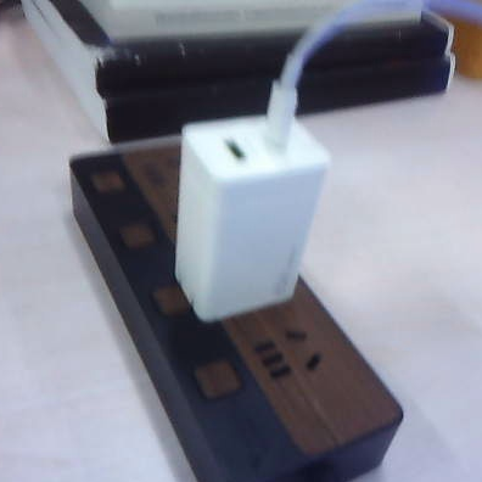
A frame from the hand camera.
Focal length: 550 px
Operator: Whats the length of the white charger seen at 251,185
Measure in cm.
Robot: 7.3 centimetres, roughly.
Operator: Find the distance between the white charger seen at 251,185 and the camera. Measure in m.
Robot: About 0.176 metres from the camera.
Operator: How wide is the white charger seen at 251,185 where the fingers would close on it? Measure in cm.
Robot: Around 4.8 centimetres across.
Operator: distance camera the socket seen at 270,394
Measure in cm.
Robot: That's 19.5 centimetres.
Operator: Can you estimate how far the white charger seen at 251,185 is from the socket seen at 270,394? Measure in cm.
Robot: approx 7.3 centimetres
